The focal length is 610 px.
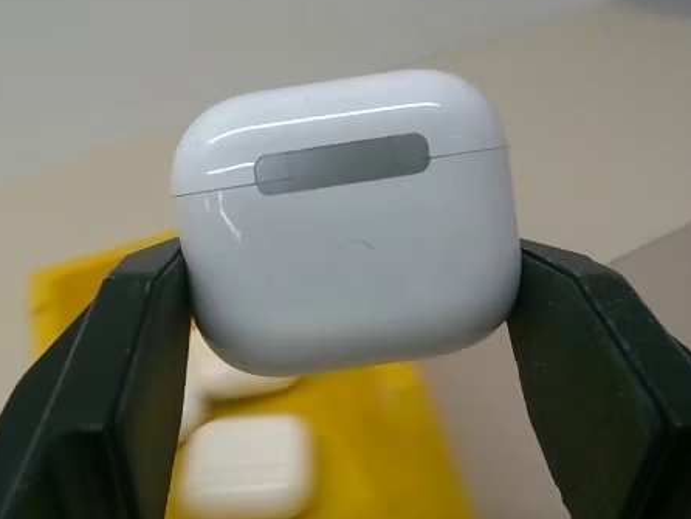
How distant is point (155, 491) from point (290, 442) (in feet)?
0.533

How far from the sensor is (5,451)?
0.058m

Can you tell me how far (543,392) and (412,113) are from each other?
0.043 metres

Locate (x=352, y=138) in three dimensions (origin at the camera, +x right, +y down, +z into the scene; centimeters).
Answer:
(0.1, -1.7, 8.5)

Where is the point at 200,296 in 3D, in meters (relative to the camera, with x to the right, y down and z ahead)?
(-0.021, 0.005, 0.089)

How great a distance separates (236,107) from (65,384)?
4.4 centimetres

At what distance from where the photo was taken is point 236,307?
87mm

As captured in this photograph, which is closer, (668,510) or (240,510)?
(668,510)

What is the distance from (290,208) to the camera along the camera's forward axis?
0.086 metres

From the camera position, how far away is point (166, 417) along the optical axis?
0.261 feet

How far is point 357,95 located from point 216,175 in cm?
2.3

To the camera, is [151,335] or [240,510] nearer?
[151,335]

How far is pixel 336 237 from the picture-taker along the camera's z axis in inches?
3.41

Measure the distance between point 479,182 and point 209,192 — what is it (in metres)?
0.038

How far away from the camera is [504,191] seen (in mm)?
89

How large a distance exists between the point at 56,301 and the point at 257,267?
19.6cm

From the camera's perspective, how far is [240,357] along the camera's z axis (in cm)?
9.0

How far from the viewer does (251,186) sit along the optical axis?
0.085 m

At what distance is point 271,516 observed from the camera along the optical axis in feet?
0.720

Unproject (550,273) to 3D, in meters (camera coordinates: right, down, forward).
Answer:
(0.028, 0.002, 0.087)
